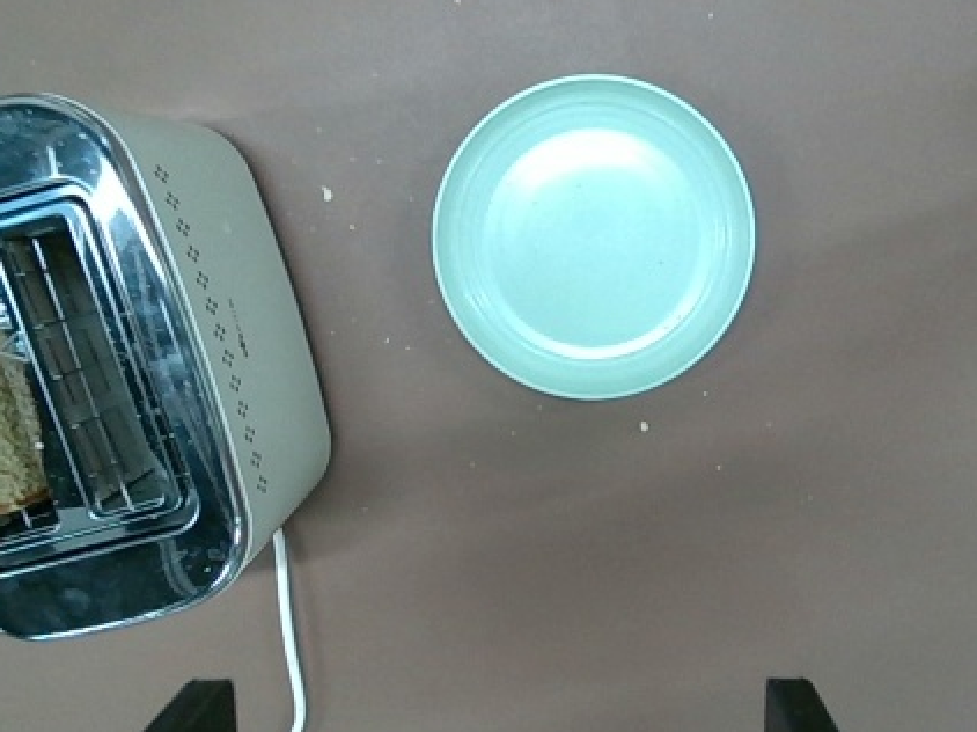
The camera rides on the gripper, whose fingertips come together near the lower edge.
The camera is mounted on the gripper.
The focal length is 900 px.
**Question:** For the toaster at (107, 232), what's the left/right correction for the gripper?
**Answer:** From here, 19.0 cm to the left.

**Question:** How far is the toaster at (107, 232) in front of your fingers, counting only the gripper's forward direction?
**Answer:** About 23.8 cm, forward only.

